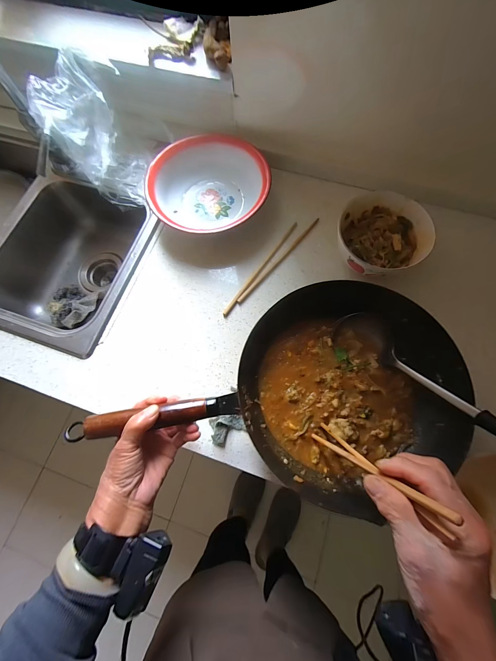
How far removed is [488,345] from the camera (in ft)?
1.540

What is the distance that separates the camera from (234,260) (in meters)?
0.541

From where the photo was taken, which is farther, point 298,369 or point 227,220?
point 227,220

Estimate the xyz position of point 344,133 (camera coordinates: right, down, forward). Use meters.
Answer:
(0.197, -0.402, 0.566)

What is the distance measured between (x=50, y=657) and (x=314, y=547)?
107.9cm

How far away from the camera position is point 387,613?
10.32 inches

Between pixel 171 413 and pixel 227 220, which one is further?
pixel 227 220

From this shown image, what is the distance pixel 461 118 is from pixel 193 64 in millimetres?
501

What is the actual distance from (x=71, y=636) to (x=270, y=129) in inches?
31.05

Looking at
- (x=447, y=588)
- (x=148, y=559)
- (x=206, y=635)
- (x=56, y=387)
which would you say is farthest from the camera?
(x=56, y=387)

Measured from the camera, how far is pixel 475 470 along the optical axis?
40.6cm

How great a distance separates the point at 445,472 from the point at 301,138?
0.624 meters

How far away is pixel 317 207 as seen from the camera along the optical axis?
55.6 centimetres

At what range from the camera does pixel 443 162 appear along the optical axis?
55.2cm

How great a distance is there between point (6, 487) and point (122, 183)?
1485 millimetres

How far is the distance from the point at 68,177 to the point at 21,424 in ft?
4.091

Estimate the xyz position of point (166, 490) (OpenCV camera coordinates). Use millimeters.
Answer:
(-331, 647, 1122)

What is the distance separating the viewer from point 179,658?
325 millimetres

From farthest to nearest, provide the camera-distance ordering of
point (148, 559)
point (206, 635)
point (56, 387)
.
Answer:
point (56, 387)
point (206, 635)
point (148, 559)

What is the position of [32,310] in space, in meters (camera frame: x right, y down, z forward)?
(-0.499, -0.047, 0.642)

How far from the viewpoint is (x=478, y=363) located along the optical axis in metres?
0.470

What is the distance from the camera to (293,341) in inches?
17.76
